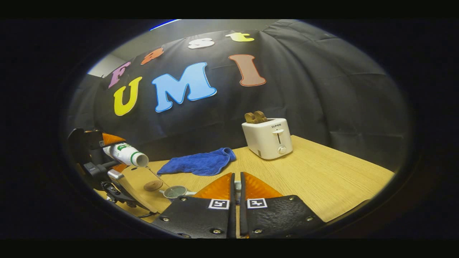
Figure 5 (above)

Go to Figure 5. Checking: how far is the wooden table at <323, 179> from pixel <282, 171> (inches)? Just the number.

4.8

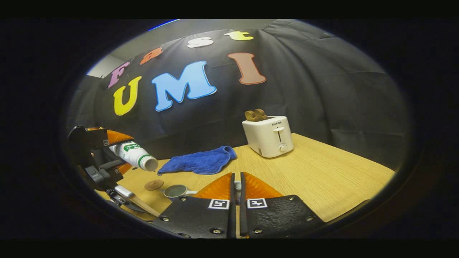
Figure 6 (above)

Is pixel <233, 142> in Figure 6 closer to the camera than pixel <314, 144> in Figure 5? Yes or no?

No

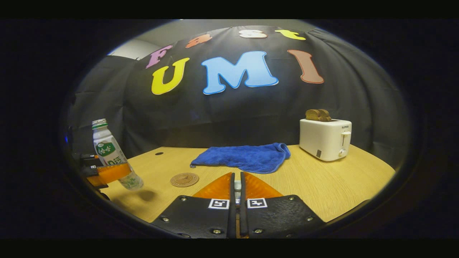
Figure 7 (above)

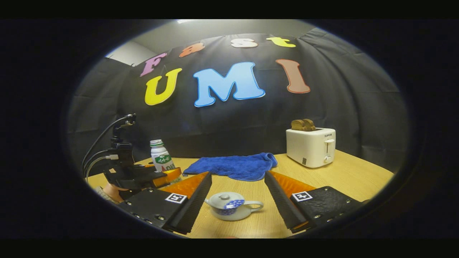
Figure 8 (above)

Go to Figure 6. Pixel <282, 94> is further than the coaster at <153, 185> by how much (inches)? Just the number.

6.3

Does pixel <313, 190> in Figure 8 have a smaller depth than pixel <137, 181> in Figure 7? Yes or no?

Yes

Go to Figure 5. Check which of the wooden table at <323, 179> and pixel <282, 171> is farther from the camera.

pixel <282, 171>

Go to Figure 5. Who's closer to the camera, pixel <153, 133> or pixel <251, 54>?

pixel <251, 54>

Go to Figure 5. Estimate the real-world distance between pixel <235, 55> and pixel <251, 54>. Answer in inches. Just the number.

3.8

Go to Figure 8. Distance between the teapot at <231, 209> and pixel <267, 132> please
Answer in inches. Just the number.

19.2

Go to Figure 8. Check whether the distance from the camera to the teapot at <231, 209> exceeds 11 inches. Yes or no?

No

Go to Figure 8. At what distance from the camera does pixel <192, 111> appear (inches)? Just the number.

25.6

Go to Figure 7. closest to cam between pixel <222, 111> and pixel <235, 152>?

pixel <235, 152>

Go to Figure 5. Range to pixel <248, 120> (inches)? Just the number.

18.6

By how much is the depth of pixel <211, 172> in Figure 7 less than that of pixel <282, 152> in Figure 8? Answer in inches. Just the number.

7.6

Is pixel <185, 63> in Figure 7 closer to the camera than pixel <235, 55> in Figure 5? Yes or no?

No

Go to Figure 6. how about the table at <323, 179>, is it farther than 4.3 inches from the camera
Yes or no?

Yes

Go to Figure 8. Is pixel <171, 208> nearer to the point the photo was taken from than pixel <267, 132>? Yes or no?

Yes

